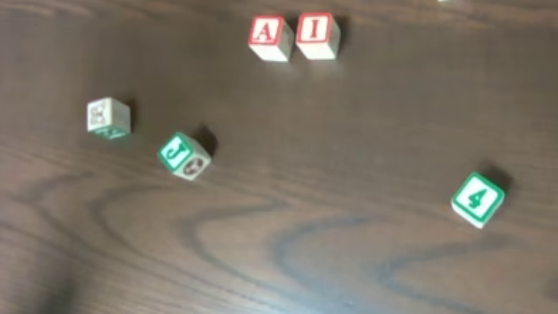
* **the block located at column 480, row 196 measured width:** 3.0 cm
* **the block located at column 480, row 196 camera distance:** 34.5 cm
